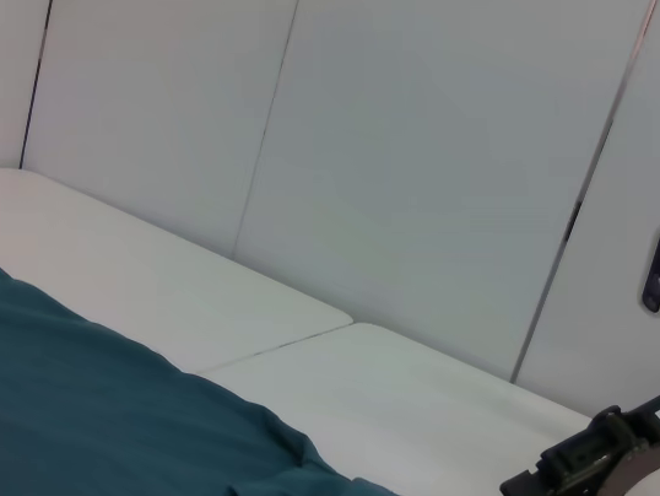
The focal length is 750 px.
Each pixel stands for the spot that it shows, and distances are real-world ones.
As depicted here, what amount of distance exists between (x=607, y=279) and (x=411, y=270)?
21.0cm

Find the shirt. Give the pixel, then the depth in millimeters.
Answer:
(68, 427), 462 millimeters

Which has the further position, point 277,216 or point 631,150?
point 277,216

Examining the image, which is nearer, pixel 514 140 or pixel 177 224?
pixel 514 140

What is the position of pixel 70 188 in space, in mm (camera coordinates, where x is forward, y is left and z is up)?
(1081, 377, 87)

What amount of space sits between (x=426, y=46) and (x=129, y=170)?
0.451 m

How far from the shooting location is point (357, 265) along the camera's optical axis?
0.903 meters

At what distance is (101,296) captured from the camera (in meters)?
0.705

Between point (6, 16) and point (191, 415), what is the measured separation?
74.3 cm

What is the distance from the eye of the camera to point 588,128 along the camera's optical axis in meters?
0.776

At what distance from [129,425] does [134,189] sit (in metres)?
0.609

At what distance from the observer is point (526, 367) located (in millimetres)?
822

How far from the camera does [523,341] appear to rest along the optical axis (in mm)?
823

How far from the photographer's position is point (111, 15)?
1030 millimetres

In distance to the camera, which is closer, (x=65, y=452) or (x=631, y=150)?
(x=65, y=452)

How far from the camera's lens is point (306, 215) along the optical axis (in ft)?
3.050

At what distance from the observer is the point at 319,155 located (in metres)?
0.914

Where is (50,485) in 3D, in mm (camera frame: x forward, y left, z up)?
(402, 151, -129)
